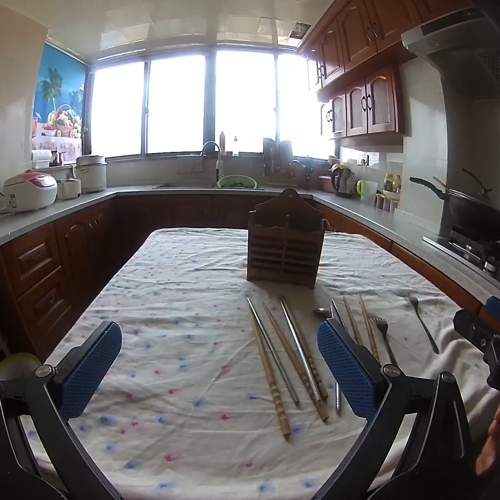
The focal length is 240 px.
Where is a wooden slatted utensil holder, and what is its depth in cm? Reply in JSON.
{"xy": [284, 246], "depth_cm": 43.6}
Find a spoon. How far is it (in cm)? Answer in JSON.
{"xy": [322, 312], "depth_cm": 35.6}
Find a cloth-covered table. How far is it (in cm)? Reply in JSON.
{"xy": [172, 270], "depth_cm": 51.8}
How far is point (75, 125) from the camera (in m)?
1.842
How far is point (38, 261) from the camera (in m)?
0.841
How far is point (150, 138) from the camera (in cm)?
215.4
